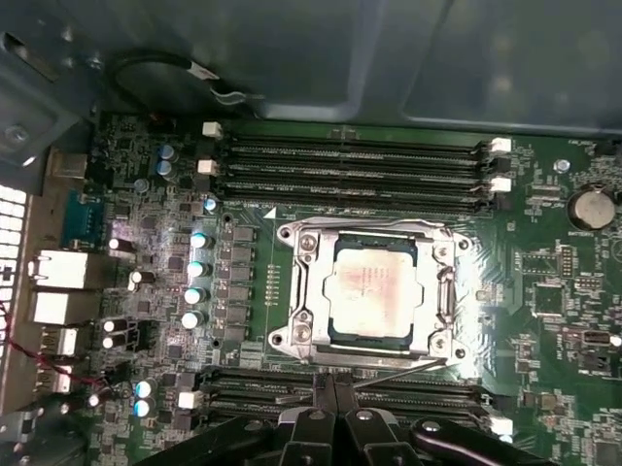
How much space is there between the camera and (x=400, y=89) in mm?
179

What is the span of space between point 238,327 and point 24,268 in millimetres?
103

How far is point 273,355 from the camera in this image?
0.201 metres

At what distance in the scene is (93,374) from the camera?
7.97 inches

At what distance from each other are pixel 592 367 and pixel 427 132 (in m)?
0.150

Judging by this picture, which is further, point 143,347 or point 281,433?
point 143,347

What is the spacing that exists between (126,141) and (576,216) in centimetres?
24.9

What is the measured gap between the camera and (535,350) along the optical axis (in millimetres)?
198

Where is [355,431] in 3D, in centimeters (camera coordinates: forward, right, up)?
(10.0, 1.2, -5.1)

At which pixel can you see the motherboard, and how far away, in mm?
(544,261), 203 mm

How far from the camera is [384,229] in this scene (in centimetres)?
20.6

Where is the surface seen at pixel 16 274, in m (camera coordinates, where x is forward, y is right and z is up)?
(0.173, -0.133, -0.016)

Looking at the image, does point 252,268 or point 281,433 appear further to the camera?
point 252,268

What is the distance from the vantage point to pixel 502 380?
0.196m

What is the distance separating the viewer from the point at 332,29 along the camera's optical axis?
0.142 metres

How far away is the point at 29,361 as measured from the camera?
0.597 ft

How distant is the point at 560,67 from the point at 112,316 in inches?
9.47
